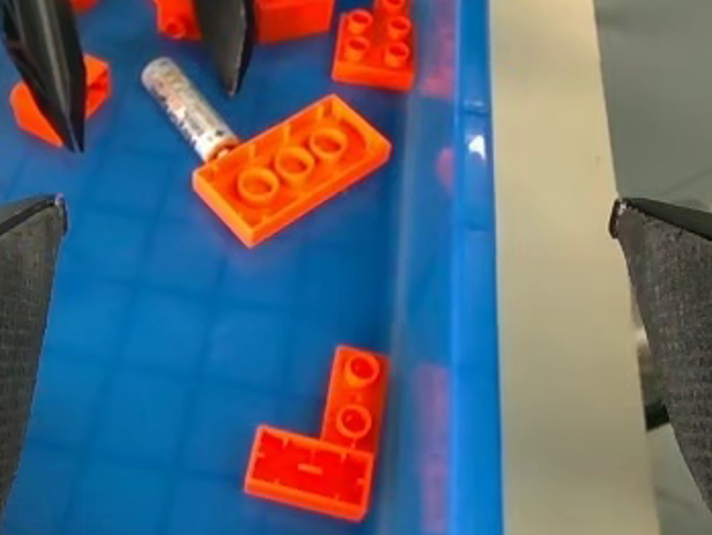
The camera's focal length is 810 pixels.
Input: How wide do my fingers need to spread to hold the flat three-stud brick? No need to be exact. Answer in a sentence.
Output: The estimated width of the flat three-stud brick is 3 cm.
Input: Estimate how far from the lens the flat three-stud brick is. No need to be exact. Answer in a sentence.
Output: The distance from the camera to the flat three-stud brick comes out to 26 cm.
